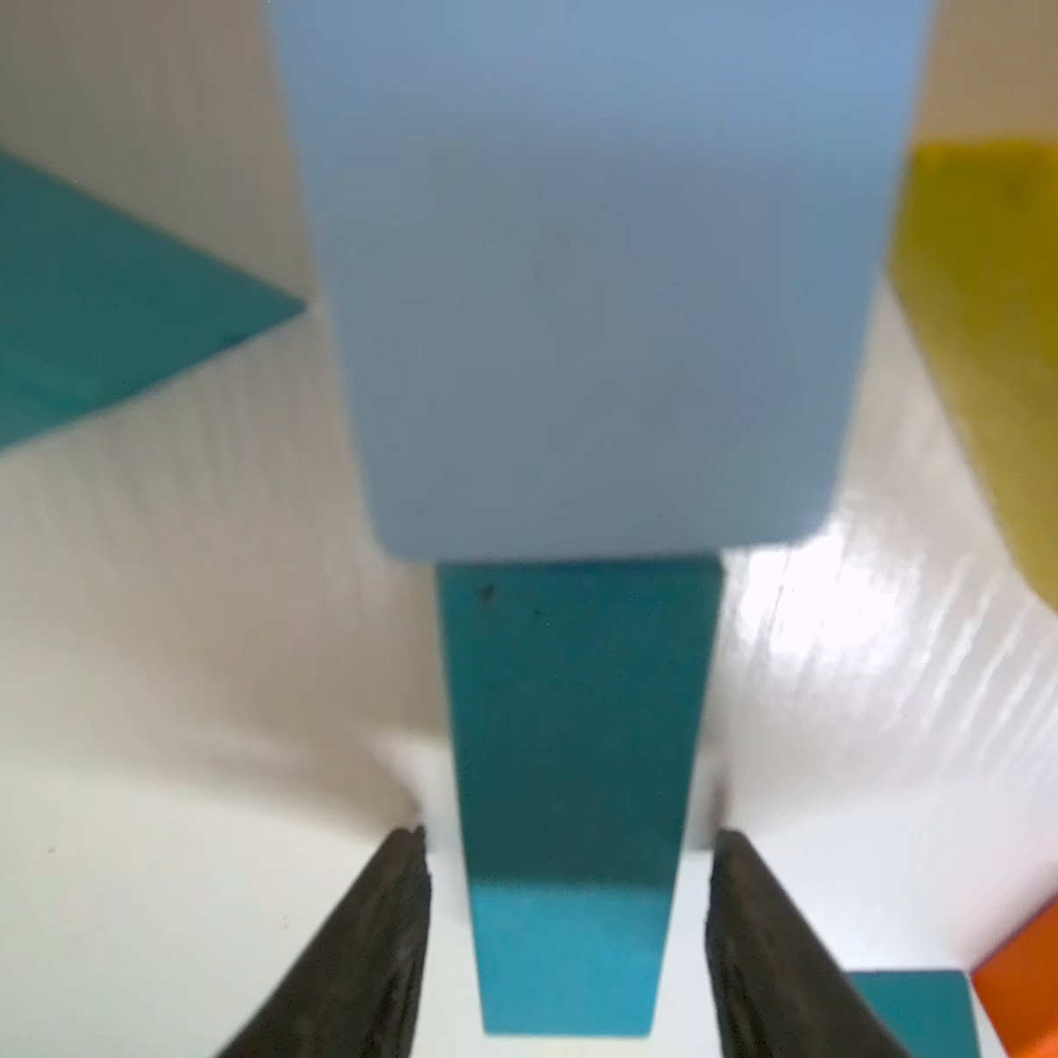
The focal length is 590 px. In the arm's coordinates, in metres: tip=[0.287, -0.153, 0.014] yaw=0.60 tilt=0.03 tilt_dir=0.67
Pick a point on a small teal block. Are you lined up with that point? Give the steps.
Small teal block: pixel (919, 1001)
Spot straight below the gripper: (569, 861)
Gap right in the picture ~ 0.063 m
Gap up in the picture ~ -0.032 m
Picture right, in the arm's axes = (cos(yaw), sin(yaw)) = (cos(0.60), sin(0.60)) = (0.825, 0.565)
Picture up, in the arm's axes = (-sin(yaw), cos(yaw)) = (-0.565, 0.825)
Move = gap right * picture right + gap up * picture up = 0.063 * (0.825, 0.565) + (-0.032) * (-0.565, 0.825) = (0.070, 0.009) m
Target = tip + move = (0.287, -0.153) + (0.070, 0.009) = (0.357, -0.144) m
Length of the move = sqrt(0.070**2 + 0.009**2) = 0.071 m
Lined up (within 0.02 m)? 0.071 >= 0.02, so no
